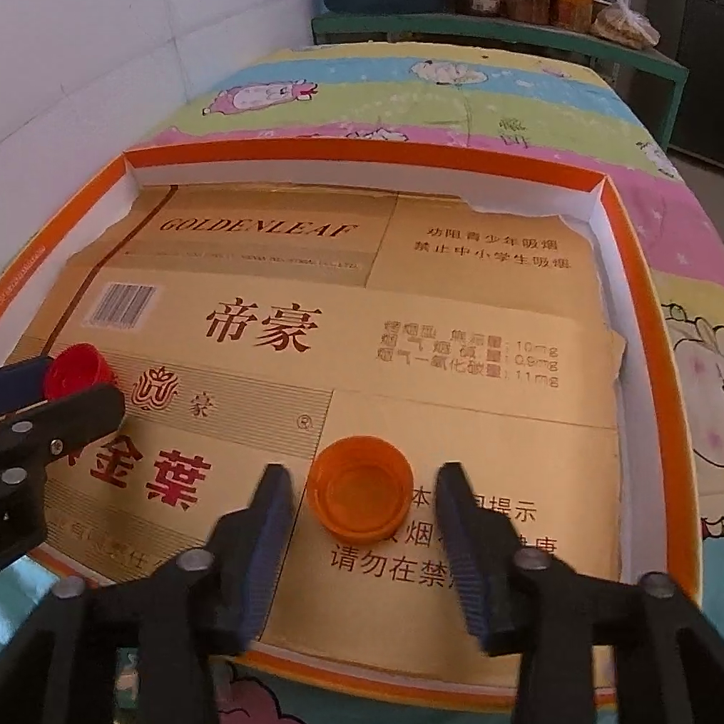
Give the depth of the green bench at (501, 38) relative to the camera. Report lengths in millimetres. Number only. 682
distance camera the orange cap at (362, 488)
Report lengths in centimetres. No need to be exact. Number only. 13
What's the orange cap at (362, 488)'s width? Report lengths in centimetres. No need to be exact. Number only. 3
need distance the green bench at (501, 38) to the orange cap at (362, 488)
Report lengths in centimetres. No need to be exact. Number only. 93
